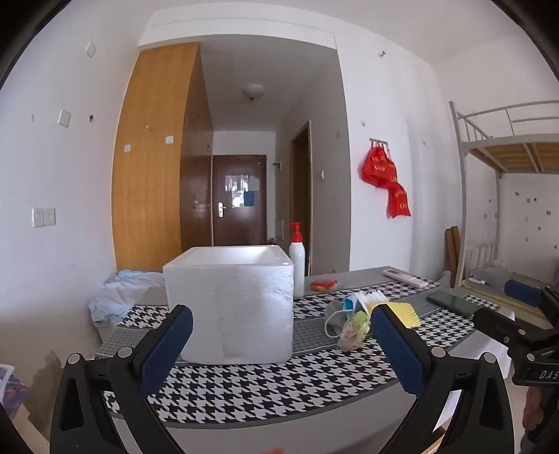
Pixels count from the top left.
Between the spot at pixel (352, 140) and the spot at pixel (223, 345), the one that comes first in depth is the spot at pixel (223, 345).
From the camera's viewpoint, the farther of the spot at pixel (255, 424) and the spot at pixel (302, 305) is the spot at pixel (302, 305).
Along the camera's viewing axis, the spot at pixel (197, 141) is 201.9 cm out.
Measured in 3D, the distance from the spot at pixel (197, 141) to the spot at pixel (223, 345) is 228.6 cm.
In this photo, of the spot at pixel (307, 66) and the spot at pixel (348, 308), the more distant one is the spot at pixel (307, 66).
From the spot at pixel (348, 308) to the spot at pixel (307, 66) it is 246.4 cm.
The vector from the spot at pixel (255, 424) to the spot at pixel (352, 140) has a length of 178.2 cm.
